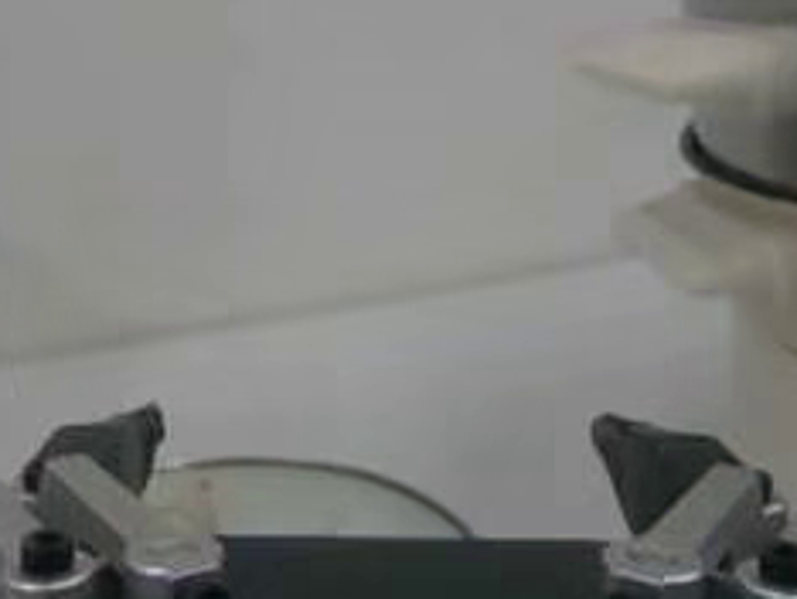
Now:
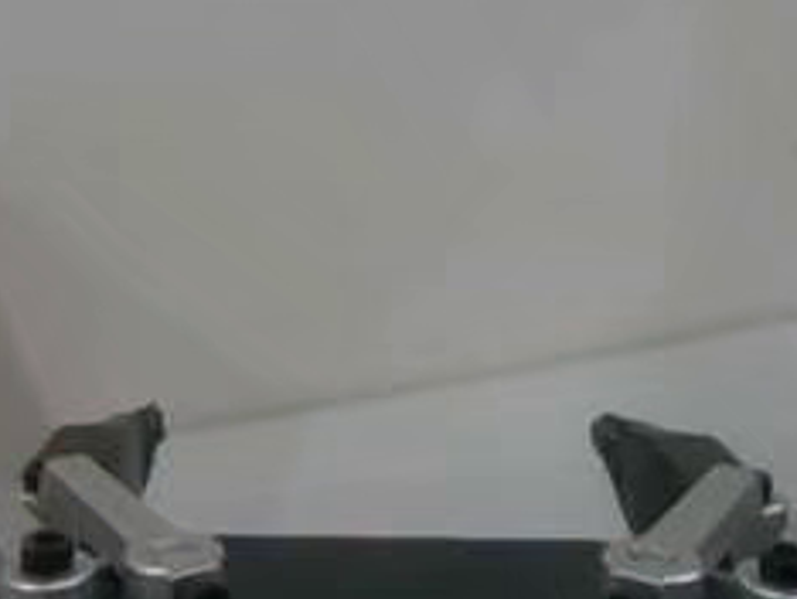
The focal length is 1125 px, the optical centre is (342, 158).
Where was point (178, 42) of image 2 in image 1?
out of view
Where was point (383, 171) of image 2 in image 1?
[234, 103]
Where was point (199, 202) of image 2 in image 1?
[49, 129]
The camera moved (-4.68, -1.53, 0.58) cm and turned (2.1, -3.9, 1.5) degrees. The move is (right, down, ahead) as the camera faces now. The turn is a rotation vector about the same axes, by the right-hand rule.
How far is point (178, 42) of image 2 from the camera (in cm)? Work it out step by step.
Same point in image 1: out of view, so can't triangulate
Estimated depth ≈ 70.5 cm
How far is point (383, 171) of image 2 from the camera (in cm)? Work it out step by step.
Same point in image 1: (234, 103)
Lens distortion: small
Without the rotation = (234, 103) rotated by (-2.1, 3.9, -1.5) degrees = (310, 146)
Parallax in x = 310 - 383 = -73 px
Pixels from centre = 310 - 342 = -32 px
Depth = (focal length * move right - pixels from centre * move ahead) / parallax = (1125 * (-4.68) - (-32) * 0.58) / (-73) = (-5265 - (-18.56)) / (-73) = -5246.44 / (-73) = 71.9 cm
